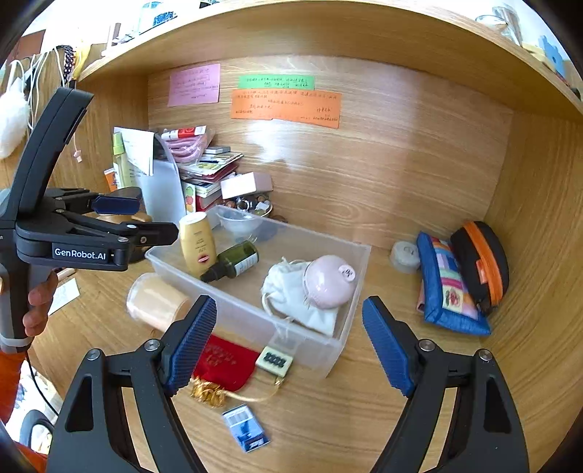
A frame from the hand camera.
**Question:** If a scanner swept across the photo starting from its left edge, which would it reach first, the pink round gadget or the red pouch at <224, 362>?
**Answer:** The red pouch.

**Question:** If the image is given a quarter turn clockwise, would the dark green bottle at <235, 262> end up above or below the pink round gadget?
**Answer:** Above.

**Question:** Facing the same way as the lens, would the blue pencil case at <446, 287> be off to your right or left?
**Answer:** Right.

